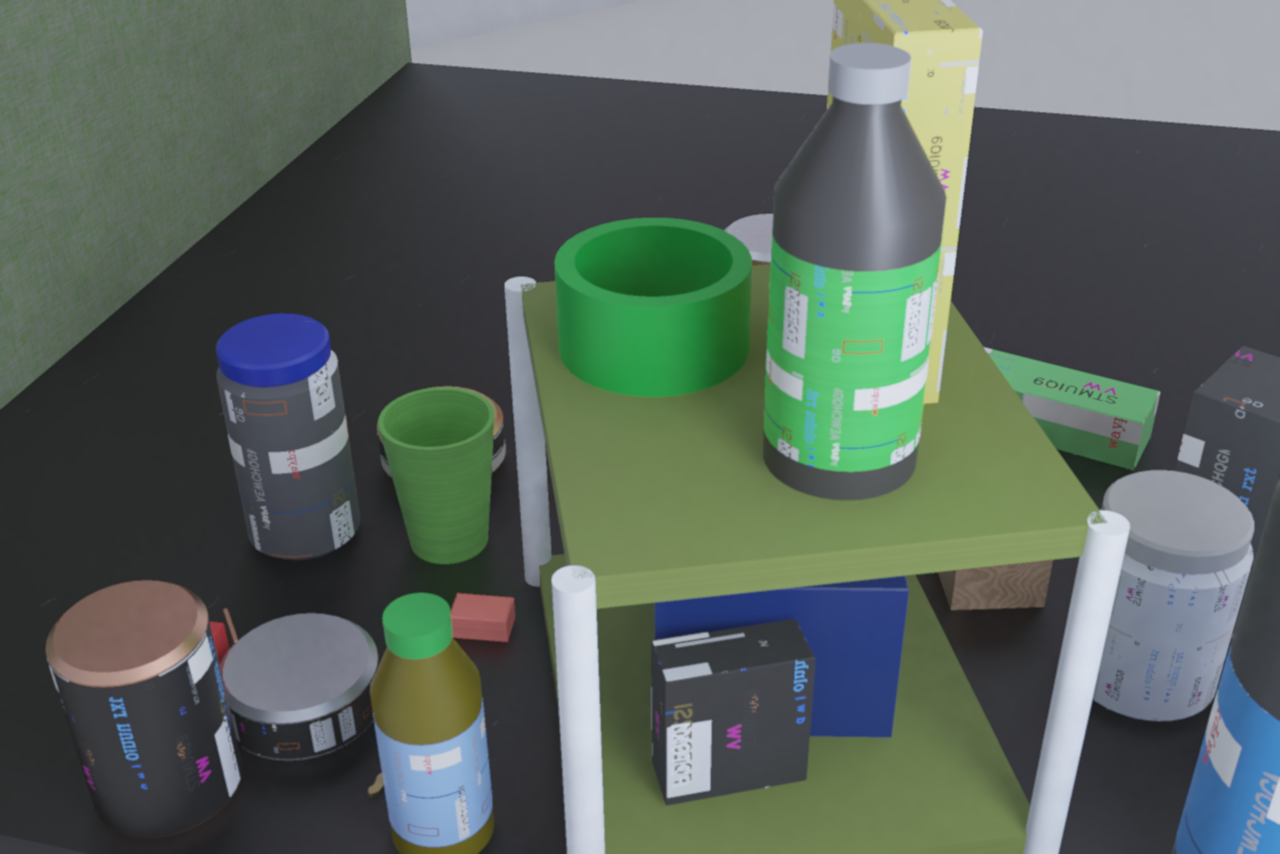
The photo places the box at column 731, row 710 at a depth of 67.8 cm.
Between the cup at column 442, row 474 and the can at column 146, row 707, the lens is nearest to the can.
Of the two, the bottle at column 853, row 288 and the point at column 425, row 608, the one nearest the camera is the bottle at column 853, row 288.
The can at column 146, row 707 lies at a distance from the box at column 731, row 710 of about 27.2 cm.
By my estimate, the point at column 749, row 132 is 148.6 cm from the camera.
